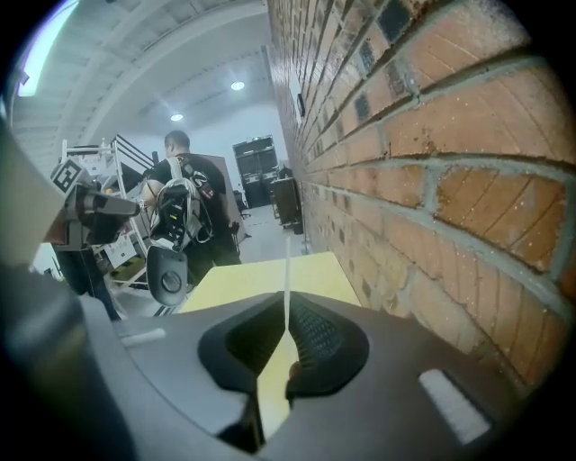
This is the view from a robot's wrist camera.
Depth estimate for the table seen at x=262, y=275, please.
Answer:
roughly 0.52 m
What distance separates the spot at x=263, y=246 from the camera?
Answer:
roughly 2.44 m
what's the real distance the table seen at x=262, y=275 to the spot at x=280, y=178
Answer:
roughly 3.26 m
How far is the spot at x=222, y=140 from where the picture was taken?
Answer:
roughly 4.44 m
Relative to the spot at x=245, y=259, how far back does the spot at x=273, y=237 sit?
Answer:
roughly 0.55 m
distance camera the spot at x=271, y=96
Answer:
roughly 3.91 m
